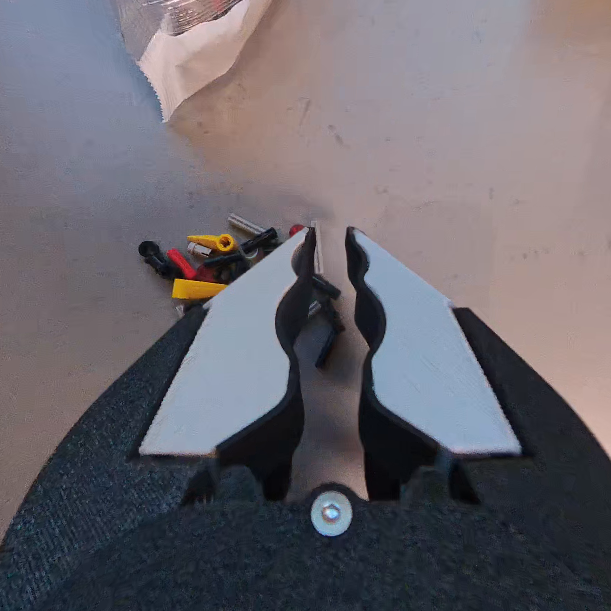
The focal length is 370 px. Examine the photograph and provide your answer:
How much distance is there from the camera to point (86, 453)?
6.8cm

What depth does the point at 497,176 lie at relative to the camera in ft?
0.521

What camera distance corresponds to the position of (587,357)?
0.151 m

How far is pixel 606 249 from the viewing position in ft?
0.499

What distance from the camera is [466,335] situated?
0.085m

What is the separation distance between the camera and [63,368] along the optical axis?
6.80 inches

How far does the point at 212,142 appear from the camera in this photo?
0.173 m

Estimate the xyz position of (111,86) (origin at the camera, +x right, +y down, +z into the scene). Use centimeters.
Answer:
(-9.2, -10.6, 17.9)

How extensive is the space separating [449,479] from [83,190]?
0.188m

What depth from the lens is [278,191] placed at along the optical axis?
0.168 metres

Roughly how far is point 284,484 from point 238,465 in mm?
107

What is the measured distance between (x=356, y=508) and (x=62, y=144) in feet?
0.663

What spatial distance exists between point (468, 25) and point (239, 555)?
8.65 inches

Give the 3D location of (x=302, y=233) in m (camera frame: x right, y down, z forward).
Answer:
(0.000, -0.025, 0.127)

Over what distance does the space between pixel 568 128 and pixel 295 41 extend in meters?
0.136

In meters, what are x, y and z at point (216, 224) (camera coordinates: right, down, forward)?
(-0.039, -0.037, 0.170)

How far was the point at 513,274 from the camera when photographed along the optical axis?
15.6 cm
